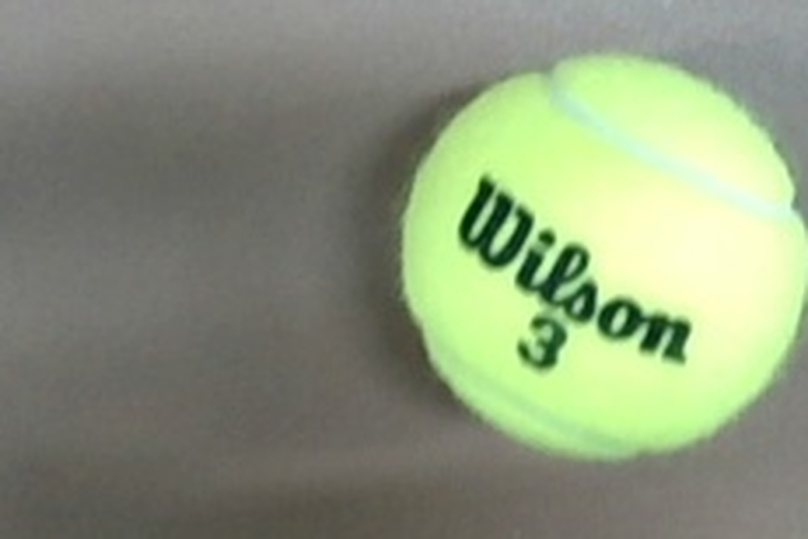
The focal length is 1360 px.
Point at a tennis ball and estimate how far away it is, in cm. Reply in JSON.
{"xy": [603, 239], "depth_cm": 20.6}
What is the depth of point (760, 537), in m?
0.275
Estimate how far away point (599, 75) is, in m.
0.223
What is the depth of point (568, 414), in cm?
21.5
